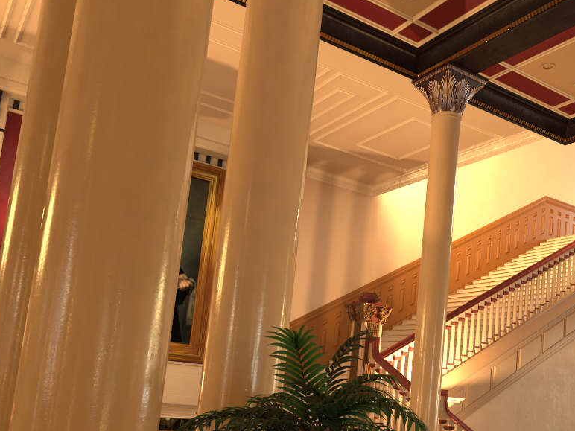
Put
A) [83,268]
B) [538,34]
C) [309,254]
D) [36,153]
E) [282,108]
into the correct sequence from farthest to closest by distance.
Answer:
[309,254] → [538,34] → [282,108] → [36,153] → [83,268]

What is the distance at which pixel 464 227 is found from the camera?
592 inches

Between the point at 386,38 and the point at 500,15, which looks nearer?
the point at 500,15

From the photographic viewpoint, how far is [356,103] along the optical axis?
10.2 meters

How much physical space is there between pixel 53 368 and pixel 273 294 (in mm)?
1297

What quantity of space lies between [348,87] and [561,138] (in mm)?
3247

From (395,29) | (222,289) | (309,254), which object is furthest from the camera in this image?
(309,254)

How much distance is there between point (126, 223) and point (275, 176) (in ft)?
4.18

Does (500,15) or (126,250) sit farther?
(500,15)

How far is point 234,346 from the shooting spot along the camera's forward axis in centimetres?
258

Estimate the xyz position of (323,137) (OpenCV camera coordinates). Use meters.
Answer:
(0.62, -1.34, 11.55)

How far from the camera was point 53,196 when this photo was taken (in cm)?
160

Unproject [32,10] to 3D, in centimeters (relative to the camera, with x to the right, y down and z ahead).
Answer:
(-320, -251, 867)

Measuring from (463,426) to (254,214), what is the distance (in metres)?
5.74

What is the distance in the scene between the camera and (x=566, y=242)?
15321 mm

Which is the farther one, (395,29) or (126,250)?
(395,29)

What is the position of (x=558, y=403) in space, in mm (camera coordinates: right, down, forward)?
(4535, 3086, 10205)

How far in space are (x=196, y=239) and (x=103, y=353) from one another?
390 inches

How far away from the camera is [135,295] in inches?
60.4

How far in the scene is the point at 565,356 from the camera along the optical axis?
1047 cm

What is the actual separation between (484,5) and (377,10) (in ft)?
3.83

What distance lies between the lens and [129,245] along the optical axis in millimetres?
1549

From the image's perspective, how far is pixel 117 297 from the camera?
151 cm
